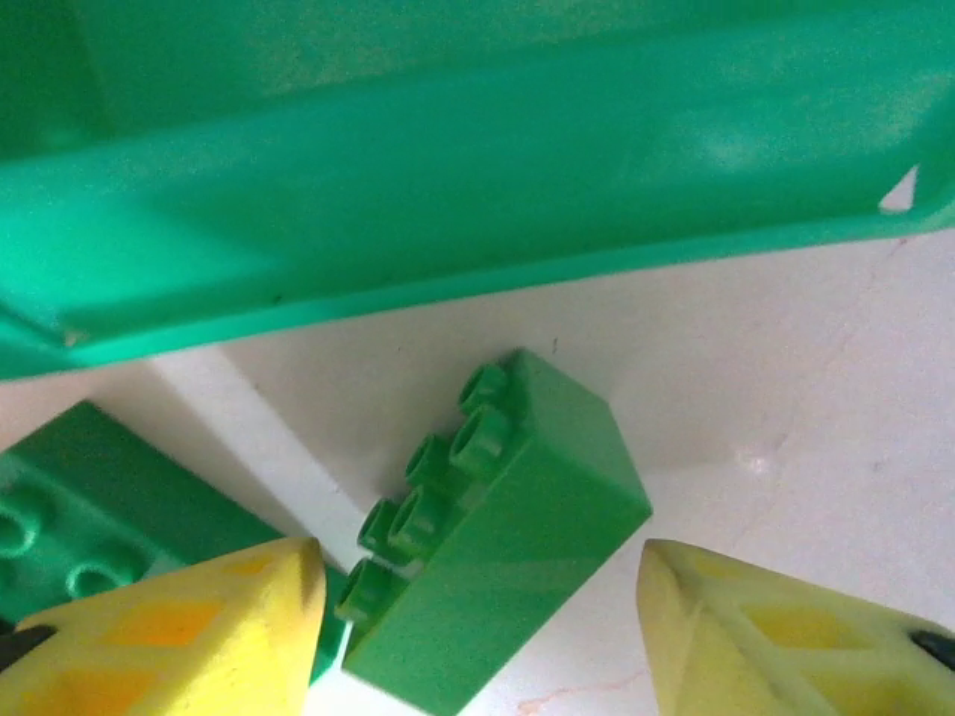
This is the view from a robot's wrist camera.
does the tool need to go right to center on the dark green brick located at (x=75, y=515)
no
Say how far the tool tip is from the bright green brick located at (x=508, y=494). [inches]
about 1.0 in
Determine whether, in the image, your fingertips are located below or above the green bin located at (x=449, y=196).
below
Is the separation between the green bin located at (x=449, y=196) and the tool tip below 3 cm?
no
